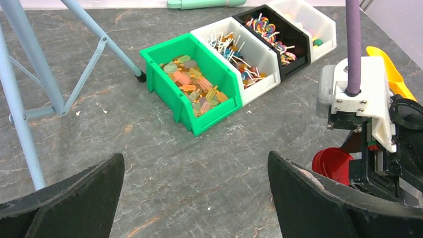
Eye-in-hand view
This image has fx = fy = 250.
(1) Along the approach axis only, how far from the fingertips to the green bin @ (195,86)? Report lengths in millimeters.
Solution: The green bin @ (195,86) is 308 millimeters ahead.
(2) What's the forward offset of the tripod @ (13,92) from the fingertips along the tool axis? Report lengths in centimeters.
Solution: 11.4 centimeters or so.
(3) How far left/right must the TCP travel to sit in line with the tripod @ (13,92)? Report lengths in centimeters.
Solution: About 19.1 centimeters to the left.
